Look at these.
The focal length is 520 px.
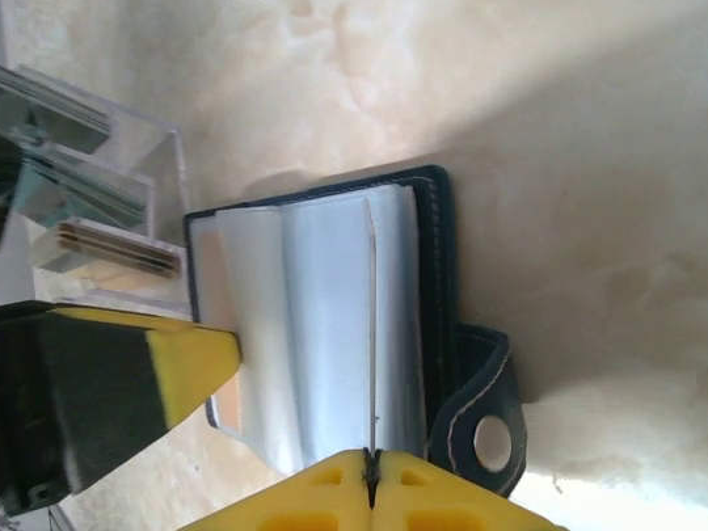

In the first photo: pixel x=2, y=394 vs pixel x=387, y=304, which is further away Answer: Pixel x=2, y=394 is farther.
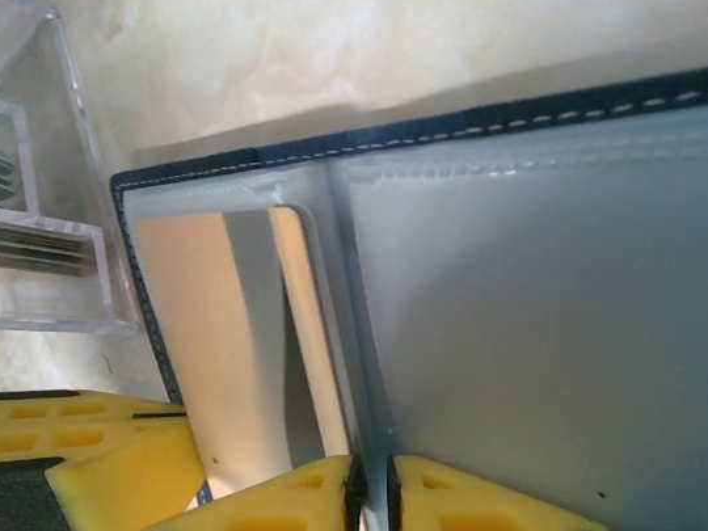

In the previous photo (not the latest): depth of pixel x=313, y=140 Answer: It's roughly 17.6 centimetres from the lens.
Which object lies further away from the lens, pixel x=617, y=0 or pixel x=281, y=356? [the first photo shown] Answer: The more distant is pixel x=281, y=356.
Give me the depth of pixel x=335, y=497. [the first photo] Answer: It's roughly 7.2 centimetres from the lens.
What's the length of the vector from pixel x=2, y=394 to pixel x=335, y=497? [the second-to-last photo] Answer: I'd say 13.9 centimetres.
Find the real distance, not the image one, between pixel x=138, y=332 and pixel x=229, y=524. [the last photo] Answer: Roughly 10.7 centimetres in a straight line.
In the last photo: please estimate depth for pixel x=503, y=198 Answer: Close to 6.7 centimetres.
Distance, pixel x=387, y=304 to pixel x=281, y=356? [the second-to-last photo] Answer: Around 6.6 centimetres.
